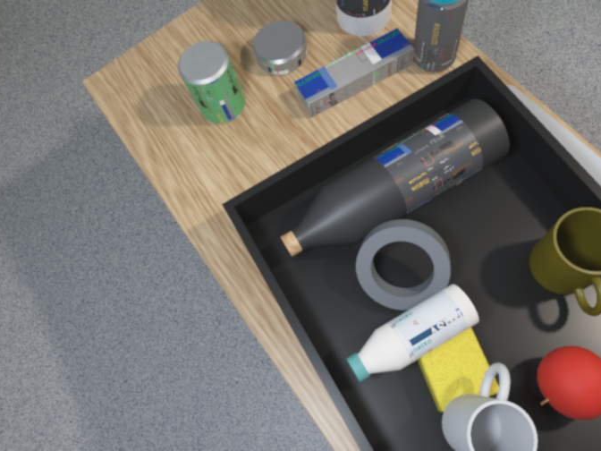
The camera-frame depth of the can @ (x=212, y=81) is 70.7 centimetres.
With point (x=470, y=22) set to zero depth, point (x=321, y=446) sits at -35.8 centimetres.
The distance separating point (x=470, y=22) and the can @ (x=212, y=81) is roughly 113.9 centimetres.
